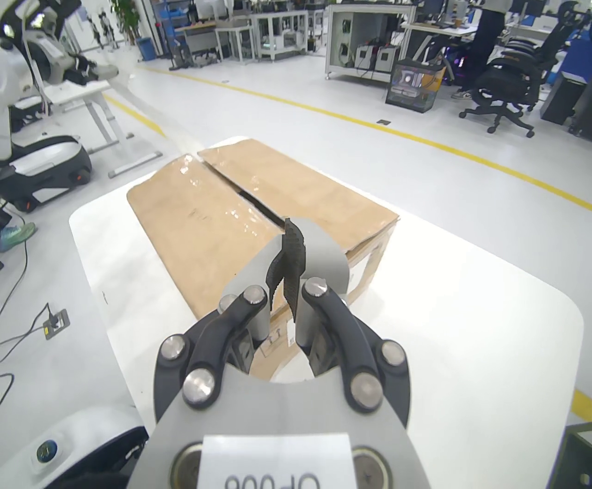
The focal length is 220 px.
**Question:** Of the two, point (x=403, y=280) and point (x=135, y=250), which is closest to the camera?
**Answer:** point (x=403, y=280)

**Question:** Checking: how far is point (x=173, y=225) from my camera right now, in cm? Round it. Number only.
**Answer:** 28

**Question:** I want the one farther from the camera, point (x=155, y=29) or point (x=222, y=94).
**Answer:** point (x=155, y=29)

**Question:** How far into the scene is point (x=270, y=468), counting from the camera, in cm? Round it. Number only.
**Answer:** 4

